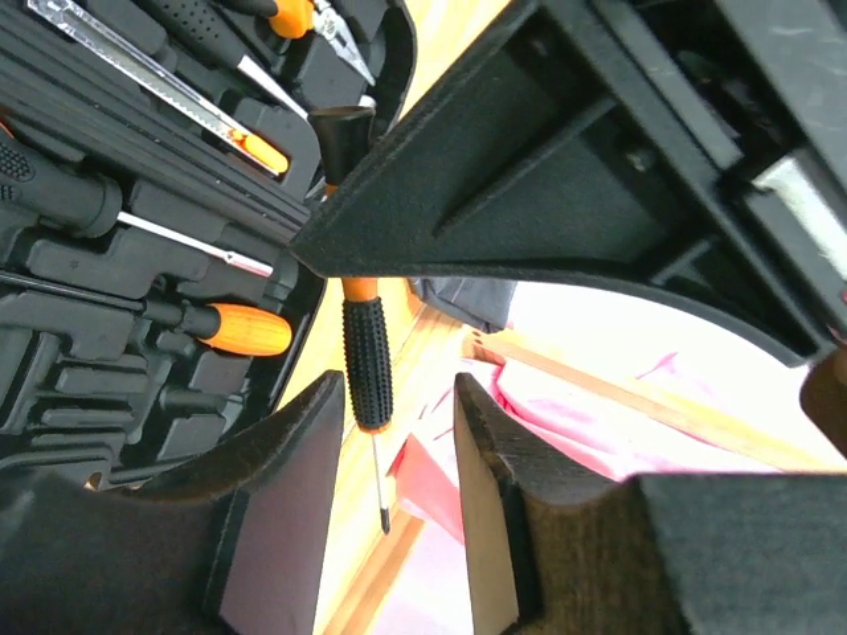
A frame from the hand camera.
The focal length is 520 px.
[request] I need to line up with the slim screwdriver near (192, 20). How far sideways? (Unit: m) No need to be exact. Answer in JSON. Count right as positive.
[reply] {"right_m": -0.08}
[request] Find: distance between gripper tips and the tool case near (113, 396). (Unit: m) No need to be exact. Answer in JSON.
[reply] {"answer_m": 0.16}
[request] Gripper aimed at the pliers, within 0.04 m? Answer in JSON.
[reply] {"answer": false}
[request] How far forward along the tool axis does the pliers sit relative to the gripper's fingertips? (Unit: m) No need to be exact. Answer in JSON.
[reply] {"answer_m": 0.19}
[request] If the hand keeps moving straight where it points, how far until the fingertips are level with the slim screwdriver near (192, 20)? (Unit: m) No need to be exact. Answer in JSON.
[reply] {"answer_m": 0.14}
